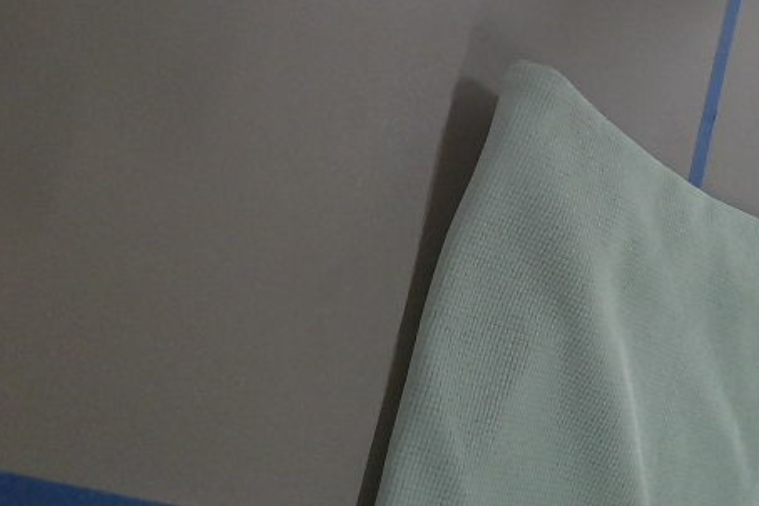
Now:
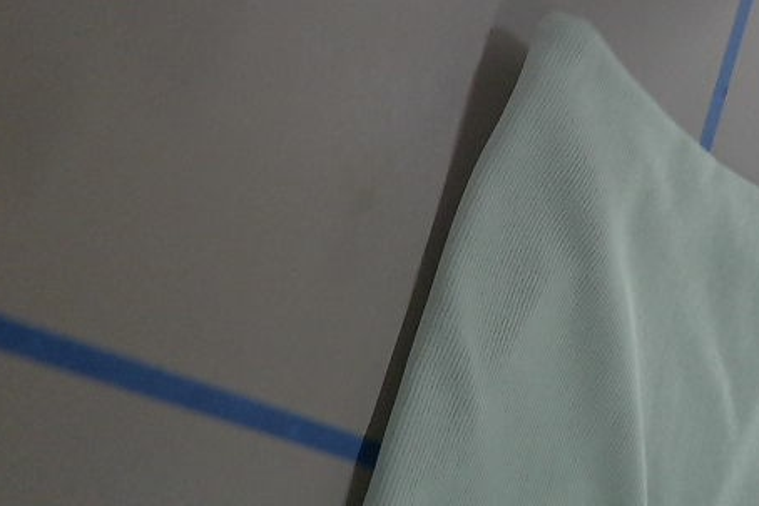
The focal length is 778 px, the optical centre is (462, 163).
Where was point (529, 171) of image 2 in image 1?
[505, 231]
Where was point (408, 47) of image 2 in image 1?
[363, 115]
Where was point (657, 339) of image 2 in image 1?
[658, 392]
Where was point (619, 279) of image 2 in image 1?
[612, 334]
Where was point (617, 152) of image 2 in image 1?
[601, 199]
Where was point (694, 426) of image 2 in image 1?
[705, 479]
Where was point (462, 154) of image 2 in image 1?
[430, 222]
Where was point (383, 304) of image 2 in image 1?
[354, 396]
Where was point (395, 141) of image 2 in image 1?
[355, 217]
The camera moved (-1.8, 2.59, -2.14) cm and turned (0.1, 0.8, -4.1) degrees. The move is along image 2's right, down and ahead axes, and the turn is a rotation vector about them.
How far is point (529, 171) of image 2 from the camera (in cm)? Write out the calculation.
In image 1: (505, 231)
Lens distortion: small
Corrected for the turn = (505, 231) rotated by (-0.1, -0.8, 4.1) degrees = (489, 235)
Parallax in y = 235 − 171 = 64 px
Pixels from centre = 235 − 163 = 72 px
Depth = (focal length × move down − pixels from centre × move ahead) / parallax = (778 × 2.59 − 72 × (-2.14)) / 64 = (2015.02 − (-154.08)) / 64 = 2169.1 / 64 = 33.9 cm
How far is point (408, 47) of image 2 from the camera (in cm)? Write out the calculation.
In image 1: (363, 115)
Lens distortion: small
Corrected for the turn = (363, 115) rotated by (-0.1, -0.8, 4.1) degrees = (356, 109)
Parallax in y = 109 − 47 = 62 px
Pixels from centre = 109 − 163 = -54 px
Depth = (focal length × move down − pixels from centre × move ahead) / parallax = (778 × 2.59 − (-54) × (-2.14)) / 62 = (2015.02 − 115.56) / 62 = 1899.46 / 62 = 30.6 cm
